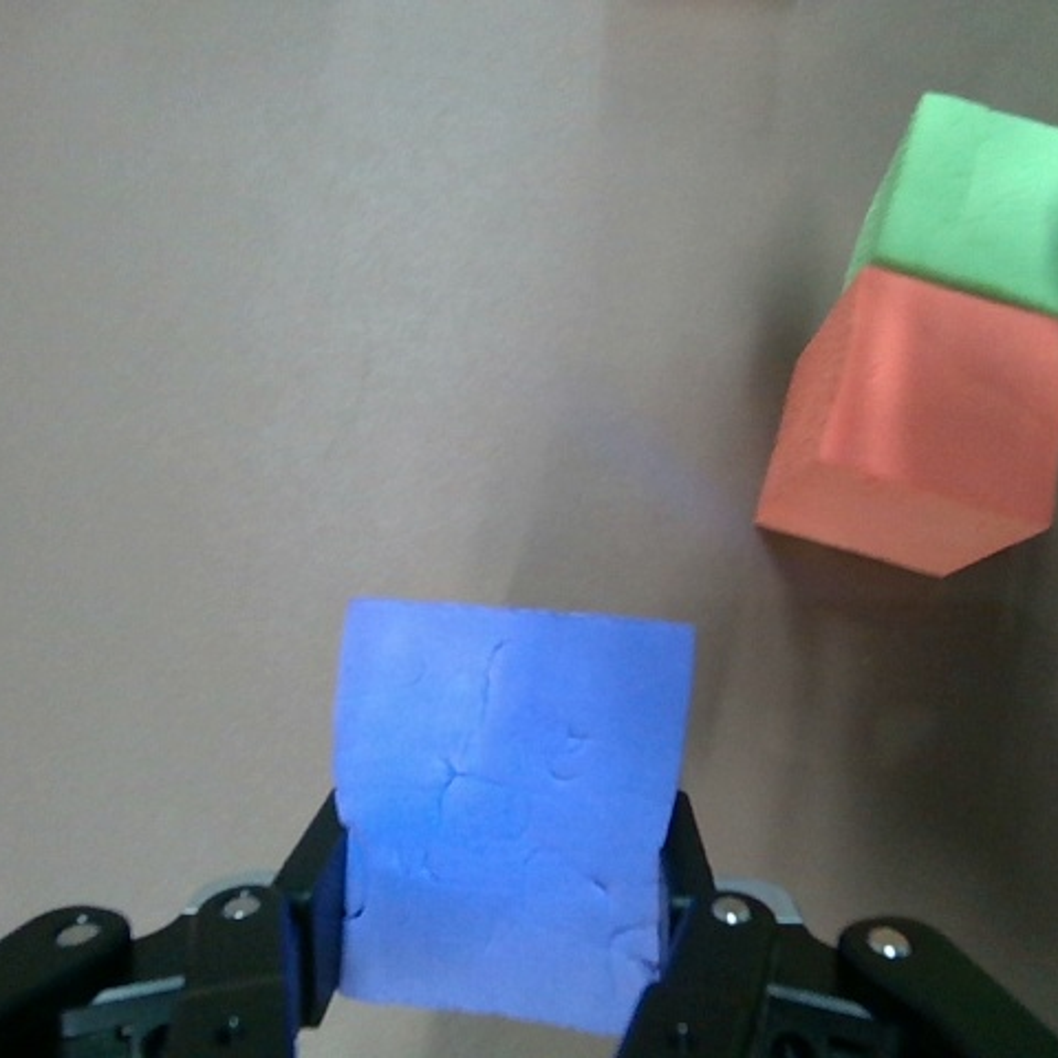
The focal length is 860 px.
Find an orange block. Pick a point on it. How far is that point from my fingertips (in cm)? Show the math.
Where the fingertips would meet: at (508, 862), depth ≈ 16.4 cm
Orange block: at (920, 441), depth ≈ 21.5 cm
Ahead = object depth - fingertip depth = 21.5 - 16.4 = 5.1 cm
Right of the fingertips ≈ 10.1 cm
Down from the fingertips ≈ -8.7 cm
Total distance = √(ahead² + right² + down²) = √(5.1² + 10.1² + (-8.7)²) = 14.3 cm
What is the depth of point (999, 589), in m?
0.270
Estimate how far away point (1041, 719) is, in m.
0.261
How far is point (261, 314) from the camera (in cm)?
27.4
